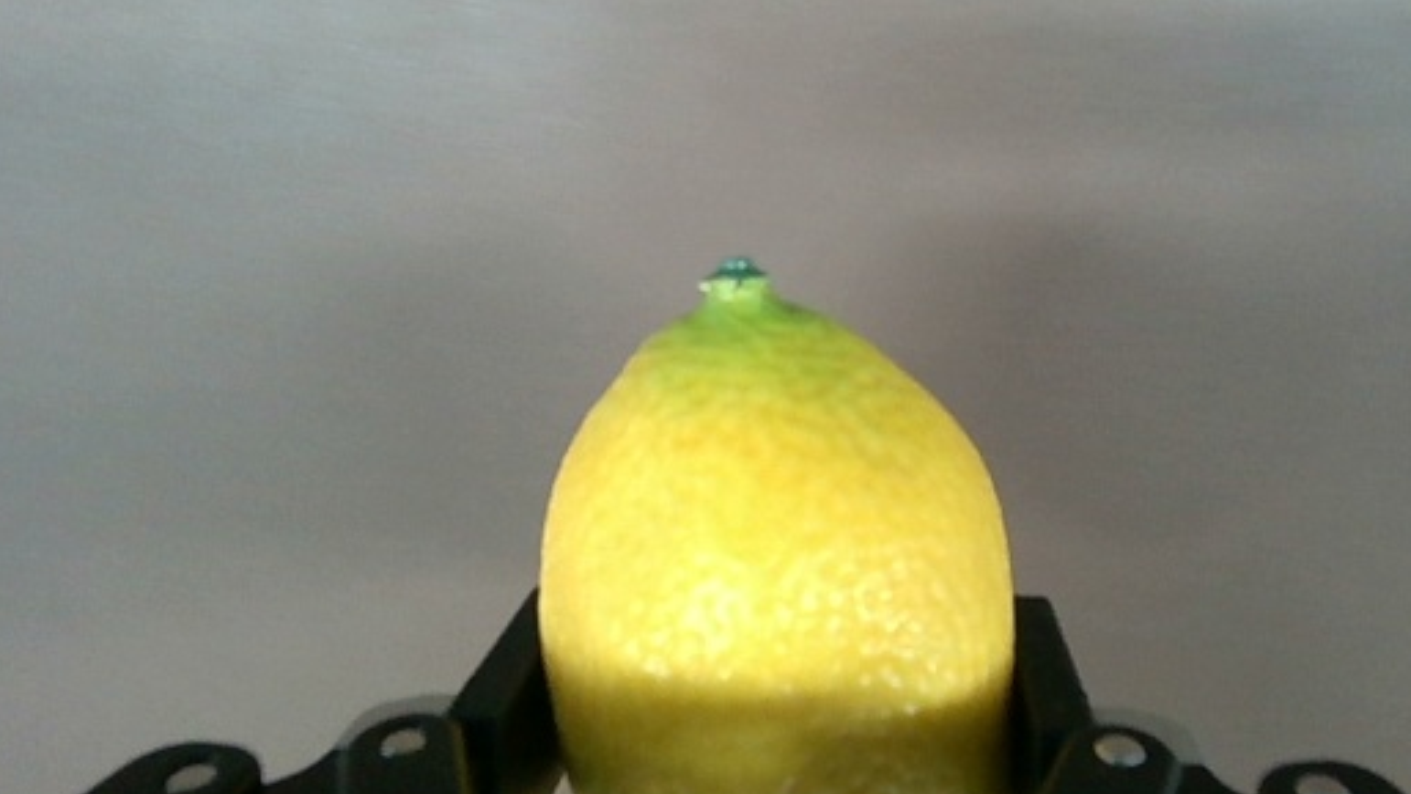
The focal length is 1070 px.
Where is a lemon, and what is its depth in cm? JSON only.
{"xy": [778, 594], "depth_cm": 11.7}
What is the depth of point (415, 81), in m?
0.258
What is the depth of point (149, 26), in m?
0.252
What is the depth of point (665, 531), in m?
0.121
